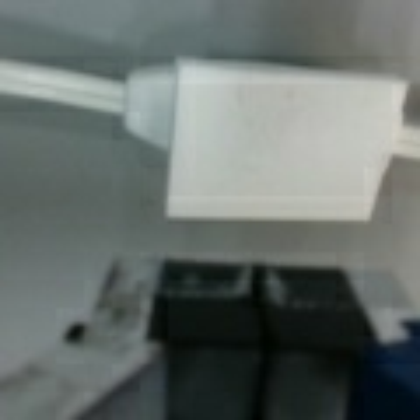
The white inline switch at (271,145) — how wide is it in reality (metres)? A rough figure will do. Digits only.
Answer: 0.03
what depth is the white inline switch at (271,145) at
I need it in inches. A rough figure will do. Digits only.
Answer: 4
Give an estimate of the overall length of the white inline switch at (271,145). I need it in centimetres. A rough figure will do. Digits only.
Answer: 5
